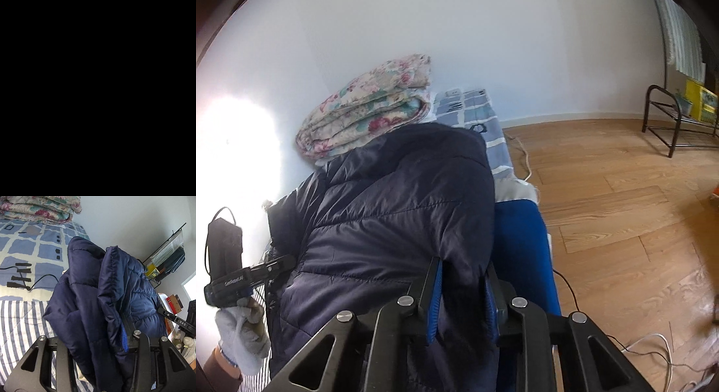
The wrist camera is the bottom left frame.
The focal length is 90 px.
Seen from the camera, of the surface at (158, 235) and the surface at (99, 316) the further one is the surface at (158, 235).
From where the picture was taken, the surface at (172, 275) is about 233 centimetres away.
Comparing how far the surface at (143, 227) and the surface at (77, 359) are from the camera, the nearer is the surface at (77, 359).
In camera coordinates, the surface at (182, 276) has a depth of 208 centimetres.
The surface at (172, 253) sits 140 centimetres from the camera.
